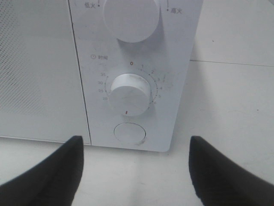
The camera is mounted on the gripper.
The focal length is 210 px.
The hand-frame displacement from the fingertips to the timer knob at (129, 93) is 5 millimeters left, 9 millimeters up and 68 millimeters forward.
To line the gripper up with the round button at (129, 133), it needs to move 6 millimeters left.
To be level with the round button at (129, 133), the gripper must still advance 106 millimeters.
